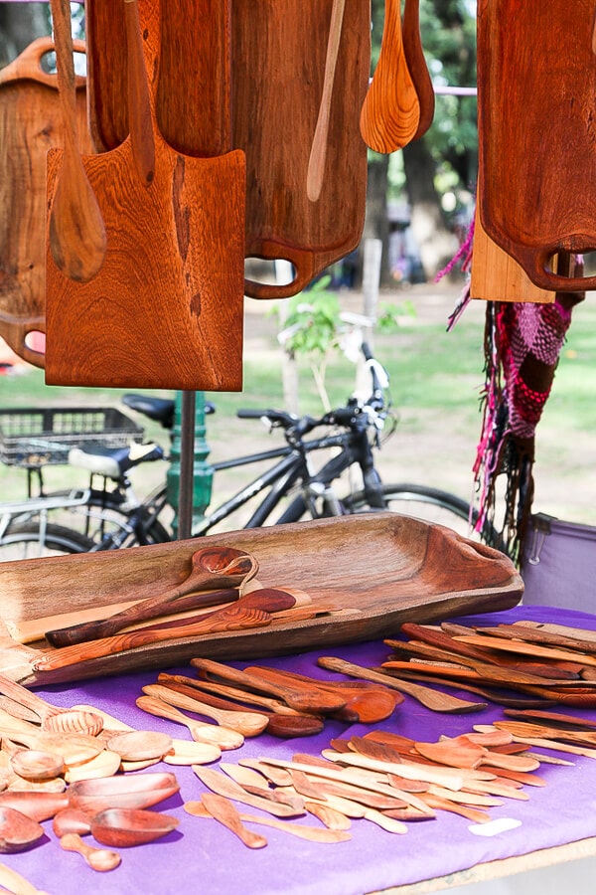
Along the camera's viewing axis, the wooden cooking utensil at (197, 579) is 2.26m out.
